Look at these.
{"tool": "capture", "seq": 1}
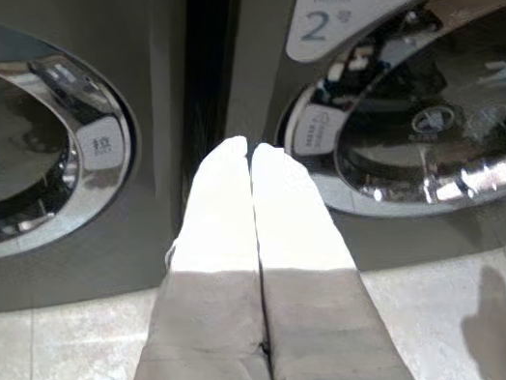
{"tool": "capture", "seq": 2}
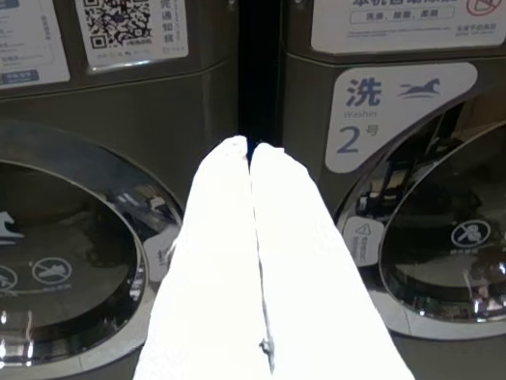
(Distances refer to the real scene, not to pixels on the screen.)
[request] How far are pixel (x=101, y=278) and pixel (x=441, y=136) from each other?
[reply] 0.483 m
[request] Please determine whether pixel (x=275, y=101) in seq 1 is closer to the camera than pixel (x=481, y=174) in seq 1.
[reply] yes
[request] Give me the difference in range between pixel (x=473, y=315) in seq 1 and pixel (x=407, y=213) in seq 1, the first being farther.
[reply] 0.283 m
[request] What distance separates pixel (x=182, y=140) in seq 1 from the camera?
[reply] 0.825 m
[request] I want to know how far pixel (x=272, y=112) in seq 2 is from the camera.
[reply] 0.770 m
